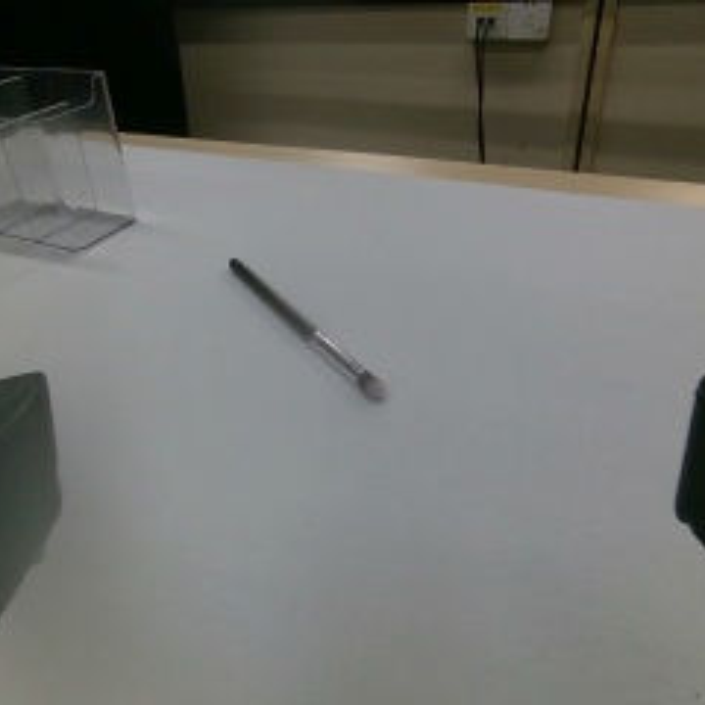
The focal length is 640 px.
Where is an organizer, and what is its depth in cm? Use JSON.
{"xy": [30, 157], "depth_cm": 38.6}
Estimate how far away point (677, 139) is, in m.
1.36
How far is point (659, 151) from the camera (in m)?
1.38
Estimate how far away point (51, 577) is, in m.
0.20
